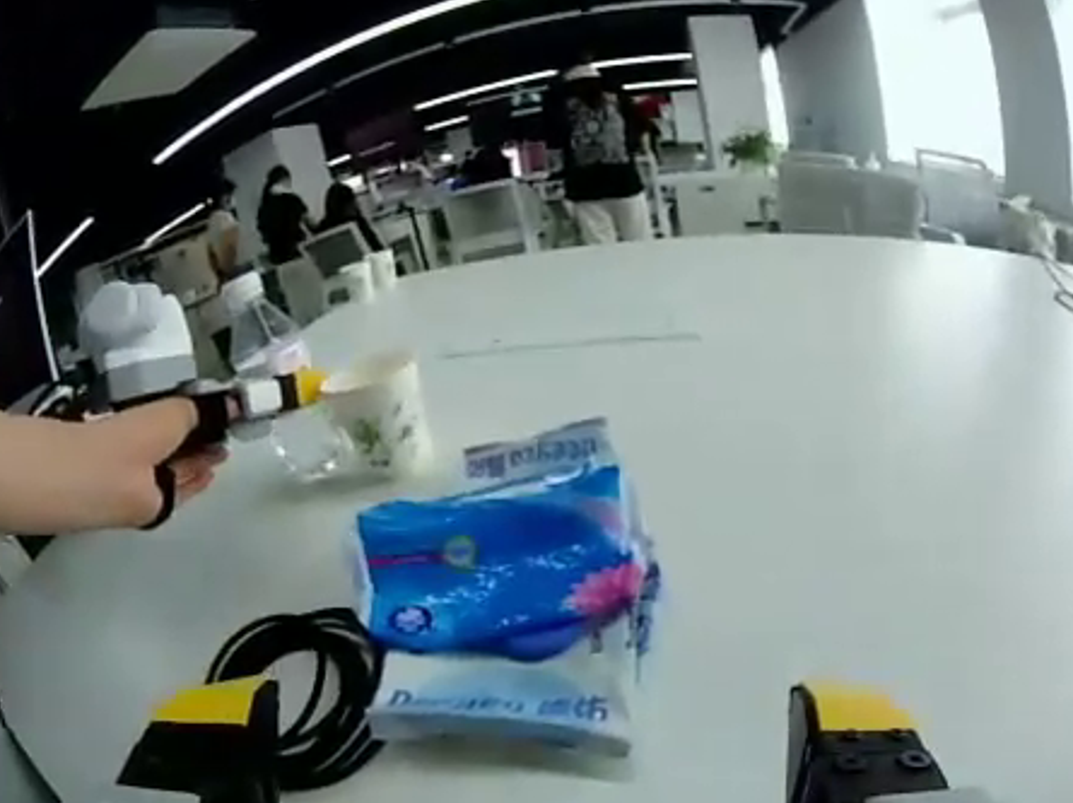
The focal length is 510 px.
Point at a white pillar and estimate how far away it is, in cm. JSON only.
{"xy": [736, 109], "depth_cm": 407.4}
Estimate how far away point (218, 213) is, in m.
2.918
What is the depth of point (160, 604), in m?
0.297
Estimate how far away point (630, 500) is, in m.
0.241
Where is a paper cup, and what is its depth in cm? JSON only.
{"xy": [372, 399], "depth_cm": 33.1}
